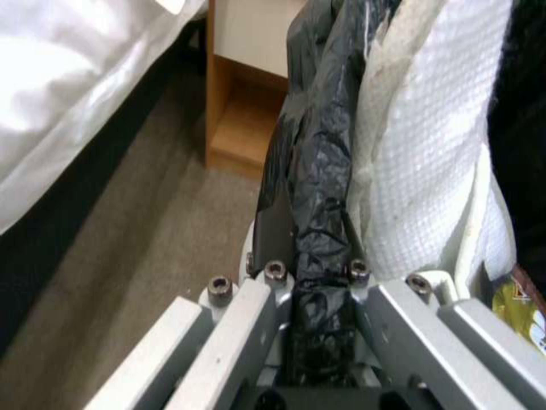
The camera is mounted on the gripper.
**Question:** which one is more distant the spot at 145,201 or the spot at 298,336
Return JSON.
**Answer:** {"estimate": "spot at 145,201"}

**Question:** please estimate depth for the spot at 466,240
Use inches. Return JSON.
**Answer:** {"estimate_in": 5.3}

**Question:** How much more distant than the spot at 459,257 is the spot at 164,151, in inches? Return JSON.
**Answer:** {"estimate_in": 27.0}

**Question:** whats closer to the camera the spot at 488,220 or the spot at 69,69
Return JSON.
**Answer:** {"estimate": "spot at 488,220"}

